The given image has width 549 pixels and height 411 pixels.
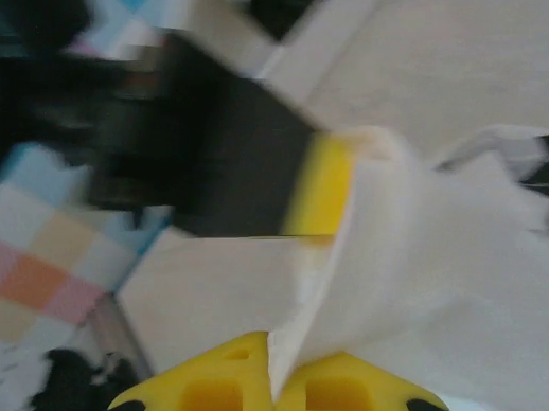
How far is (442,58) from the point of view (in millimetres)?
504

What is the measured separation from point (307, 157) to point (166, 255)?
23.60 inches

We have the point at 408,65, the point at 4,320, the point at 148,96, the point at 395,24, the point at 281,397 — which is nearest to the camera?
the point at 281,397

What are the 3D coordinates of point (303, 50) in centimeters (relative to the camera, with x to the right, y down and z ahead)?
(4.2, -22.6, 60.2)

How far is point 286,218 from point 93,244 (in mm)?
701

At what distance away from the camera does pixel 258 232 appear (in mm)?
142

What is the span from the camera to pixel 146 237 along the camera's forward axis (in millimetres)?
805

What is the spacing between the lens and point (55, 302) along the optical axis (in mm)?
739

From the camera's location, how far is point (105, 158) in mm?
136

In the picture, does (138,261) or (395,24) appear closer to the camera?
(395,24)

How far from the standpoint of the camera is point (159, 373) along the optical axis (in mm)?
543

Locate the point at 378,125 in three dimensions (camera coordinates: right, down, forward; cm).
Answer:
(12.9, -9.9, 51.7)

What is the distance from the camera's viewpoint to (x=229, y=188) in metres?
0.146

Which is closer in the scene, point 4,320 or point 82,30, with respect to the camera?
point 82,30

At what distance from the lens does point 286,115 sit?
0.463 ft

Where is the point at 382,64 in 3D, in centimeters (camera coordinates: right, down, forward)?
(15.1, -19.9, 58.1)

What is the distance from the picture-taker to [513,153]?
37.4cm

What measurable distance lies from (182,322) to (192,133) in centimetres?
46.6

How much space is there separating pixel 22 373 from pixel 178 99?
425 mm

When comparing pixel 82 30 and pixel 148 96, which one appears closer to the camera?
pixel 148 96

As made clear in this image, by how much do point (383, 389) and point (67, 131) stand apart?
0.165 metres

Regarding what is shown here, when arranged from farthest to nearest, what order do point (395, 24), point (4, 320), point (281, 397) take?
1. point (4, 320)
2. point (395, 24)
3. point (281, 397)

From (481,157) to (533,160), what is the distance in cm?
4.5
